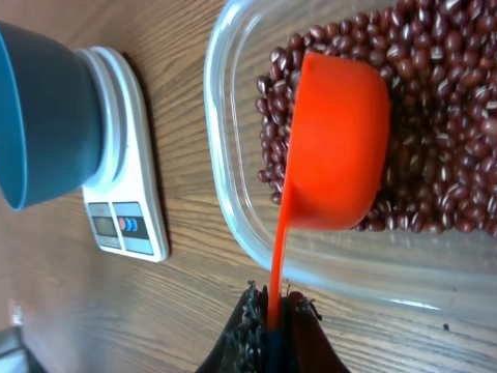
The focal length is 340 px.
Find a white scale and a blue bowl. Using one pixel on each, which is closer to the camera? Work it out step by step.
White scale: pixel (121, 197), depth ≈ 33.9 cm
Blue bowl: pixel (35, 88), depth ≈ 24.9 cm
Compare the depths: 24.9 < 33.9
Closer to the camera: blue bowl
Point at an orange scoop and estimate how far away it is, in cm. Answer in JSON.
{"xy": [340, 128], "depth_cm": 10.5}
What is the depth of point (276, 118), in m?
0.151
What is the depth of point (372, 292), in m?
0.107
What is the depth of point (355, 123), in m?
0.106
